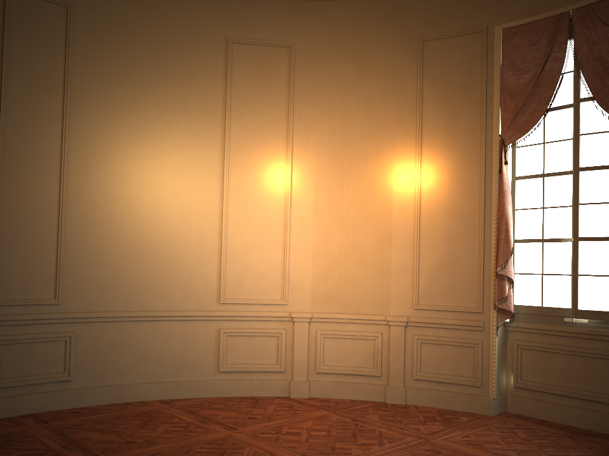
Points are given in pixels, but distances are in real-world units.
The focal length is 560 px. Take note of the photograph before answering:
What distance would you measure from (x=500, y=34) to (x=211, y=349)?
14.0 ft

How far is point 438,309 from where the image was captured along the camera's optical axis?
5.56 m

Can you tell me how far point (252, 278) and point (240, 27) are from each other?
106 inches

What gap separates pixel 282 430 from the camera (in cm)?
464

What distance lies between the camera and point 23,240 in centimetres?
511

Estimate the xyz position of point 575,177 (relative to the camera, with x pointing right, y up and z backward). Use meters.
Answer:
(2.41, 0.45, -4.94)

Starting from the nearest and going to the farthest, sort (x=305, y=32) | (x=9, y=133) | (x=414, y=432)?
1. (x=414, y=432)
2. (x=9, y=133)
3. (x=305, y=32)

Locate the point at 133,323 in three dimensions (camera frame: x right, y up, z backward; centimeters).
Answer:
(-170, -95, -562)

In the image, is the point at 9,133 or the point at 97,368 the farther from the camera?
the point at 97,368

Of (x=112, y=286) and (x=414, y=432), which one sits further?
(x=112, y=286)

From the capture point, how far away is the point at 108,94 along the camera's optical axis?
563 centimetres

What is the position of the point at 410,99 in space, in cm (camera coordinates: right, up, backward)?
(111, 134, -588)

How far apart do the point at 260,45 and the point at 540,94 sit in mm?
2927

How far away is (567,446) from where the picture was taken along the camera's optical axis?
169 inches

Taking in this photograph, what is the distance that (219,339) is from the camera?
5879 millimetres

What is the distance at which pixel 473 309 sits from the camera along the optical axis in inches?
212

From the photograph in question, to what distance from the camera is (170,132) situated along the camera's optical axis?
5878mm

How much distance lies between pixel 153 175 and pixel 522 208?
3.69 m

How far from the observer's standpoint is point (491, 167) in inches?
213

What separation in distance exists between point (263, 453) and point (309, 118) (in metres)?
3.50

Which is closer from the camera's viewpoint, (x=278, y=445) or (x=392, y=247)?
(x=278, y=445)

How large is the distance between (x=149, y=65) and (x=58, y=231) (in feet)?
6.21

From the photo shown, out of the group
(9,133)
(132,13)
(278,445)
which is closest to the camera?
(278,445)
